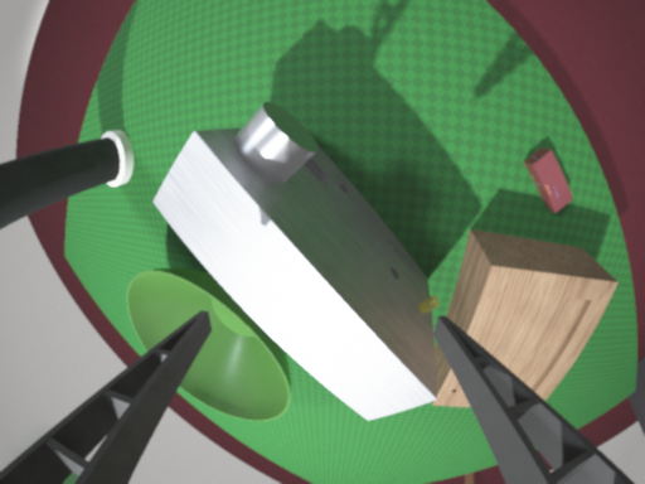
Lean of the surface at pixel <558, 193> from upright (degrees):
90
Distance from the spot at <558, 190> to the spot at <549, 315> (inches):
4.5
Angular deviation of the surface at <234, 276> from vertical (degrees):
90
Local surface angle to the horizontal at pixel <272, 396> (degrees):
61
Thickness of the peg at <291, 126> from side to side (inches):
1.6
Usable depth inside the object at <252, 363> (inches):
4.1
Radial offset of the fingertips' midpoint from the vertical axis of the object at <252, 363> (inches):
9.7
